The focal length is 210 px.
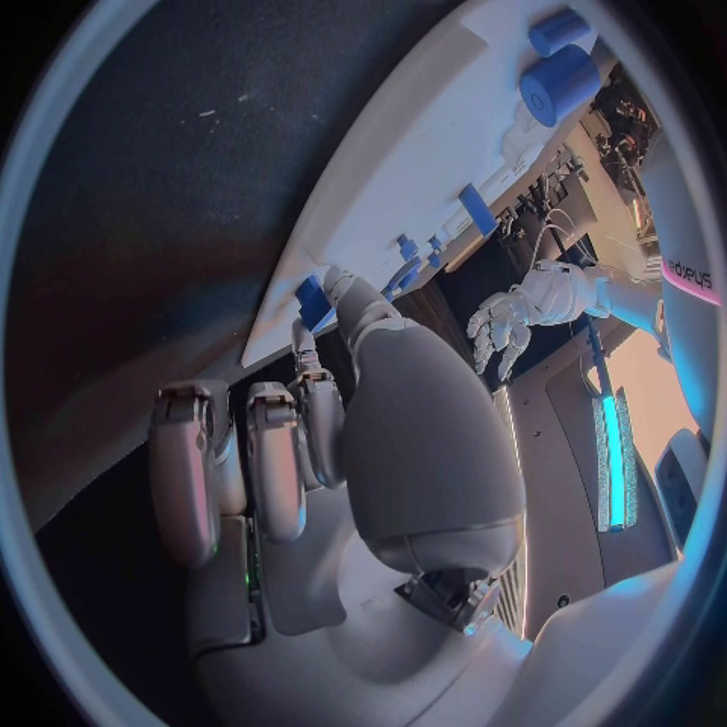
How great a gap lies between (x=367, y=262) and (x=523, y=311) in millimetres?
356

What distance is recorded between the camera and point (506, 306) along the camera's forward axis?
33.1cm

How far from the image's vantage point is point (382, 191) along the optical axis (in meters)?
0.077

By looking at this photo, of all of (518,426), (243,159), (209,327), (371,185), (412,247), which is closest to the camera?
(243,159)

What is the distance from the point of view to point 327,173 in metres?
0.071

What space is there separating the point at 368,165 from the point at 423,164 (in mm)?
32

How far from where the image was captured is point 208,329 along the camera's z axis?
0.313 feet

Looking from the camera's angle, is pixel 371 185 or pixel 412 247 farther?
pixel 412 247

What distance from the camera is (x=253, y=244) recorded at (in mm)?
79

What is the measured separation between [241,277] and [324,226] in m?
0.046

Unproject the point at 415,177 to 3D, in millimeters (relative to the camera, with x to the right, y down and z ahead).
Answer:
(29, -74, 82)

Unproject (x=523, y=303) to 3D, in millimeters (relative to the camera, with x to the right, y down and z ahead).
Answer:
(322, -94, 313)

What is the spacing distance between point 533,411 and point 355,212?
2827 millimetres

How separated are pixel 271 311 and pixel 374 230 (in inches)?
3.03

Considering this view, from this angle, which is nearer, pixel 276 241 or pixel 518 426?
pixel 276 241

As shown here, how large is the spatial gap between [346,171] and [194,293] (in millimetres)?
76

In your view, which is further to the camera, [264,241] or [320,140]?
[264,241]

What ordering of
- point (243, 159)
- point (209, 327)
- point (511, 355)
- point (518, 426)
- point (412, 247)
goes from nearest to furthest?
point (243, 159), point (209, 327), point (412, 247), point (511, 355), point (518, 426)

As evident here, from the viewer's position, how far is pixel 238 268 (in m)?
0.083

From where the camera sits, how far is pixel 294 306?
153 mm

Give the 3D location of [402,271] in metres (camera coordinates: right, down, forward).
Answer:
(0.064, -0.106, 0.277)

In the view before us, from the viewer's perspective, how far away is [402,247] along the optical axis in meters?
0.137

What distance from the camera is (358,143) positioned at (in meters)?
0.061
